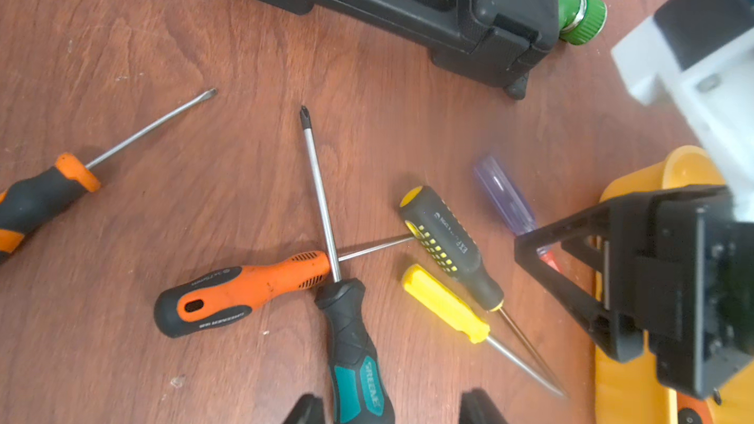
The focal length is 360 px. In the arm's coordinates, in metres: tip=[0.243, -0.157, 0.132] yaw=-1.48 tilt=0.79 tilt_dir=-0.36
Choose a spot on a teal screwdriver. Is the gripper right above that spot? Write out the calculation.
Teal screwdriver: pixel (354, 346)
Going straight down, the gripper lands at: (309, 342)
Offset right in the picture ~ 0.019 m
Offset up in the picture ~ 0.000 m
Picture right, in the arm's axes = (cos(yaw), sin(yaw)) = (cos(-1.48), sin(-1.48)) = (0.091, -0.996)
Picture up, in the arm's axes = (-sin(yaw), cos(yaw)) = (0.996, 0.091)
Move = offset right * picture right + offset up * picture up = 0.019 * (0.091, -0.996) + 0.000 * (0.996, 0.091) = (0.002, -0.019) m
Goal = tip + move = (0.243, -0.157) + (0.002, -0.019) = (0.245, -0.176) m
Distance to move = sqrt(0.002**2 + (-0.019)**2) = 0.019 m
Lined up (within 0.02 m)? 0.019 < 0.02, so yes
